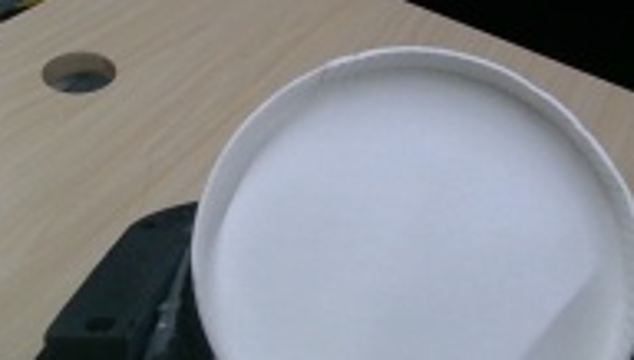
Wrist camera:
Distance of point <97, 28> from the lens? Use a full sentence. The distance between the lens and point <97, 28> is 0.542 m.
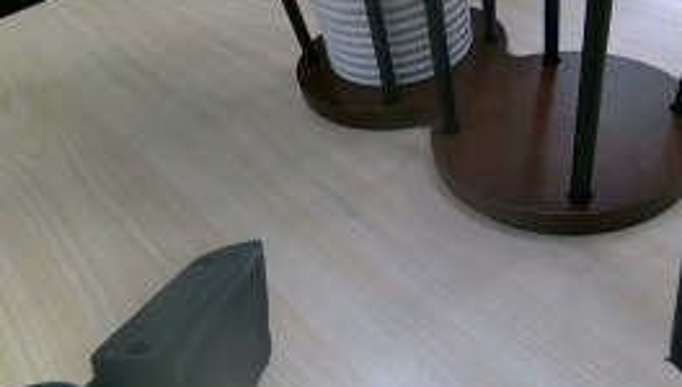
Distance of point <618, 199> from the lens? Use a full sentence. The distance between the lens and point <618, 199> is 0.178 m.
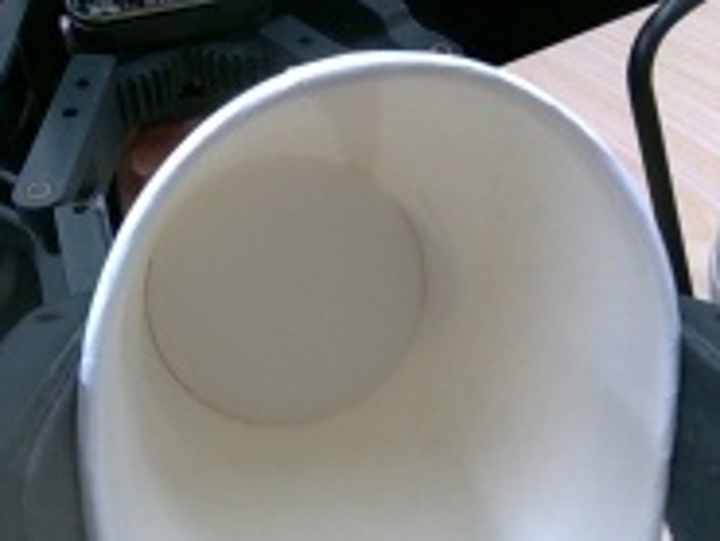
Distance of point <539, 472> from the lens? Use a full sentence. The distance between the lens and point <539, 472> is 0.107 m.
